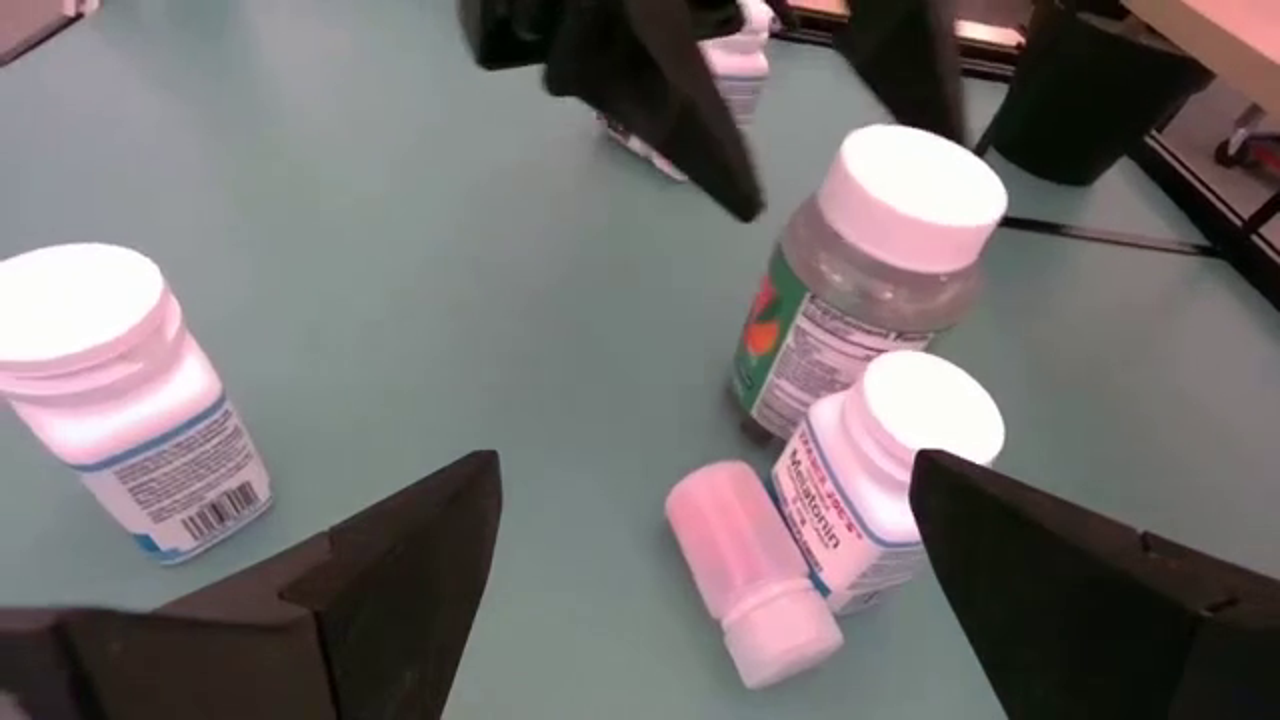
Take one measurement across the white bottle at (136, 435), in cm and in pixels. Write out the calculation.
True span ≈ 8.9 cm
Edge pixels: (36, 250), (199, 551)
Apparent span = √((199 − 36)² + (551 − 250)²) = 342 px
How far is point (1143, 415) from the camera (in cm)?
30.7
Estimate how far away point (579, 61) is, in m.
0.191
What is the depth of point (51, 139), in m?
0.299
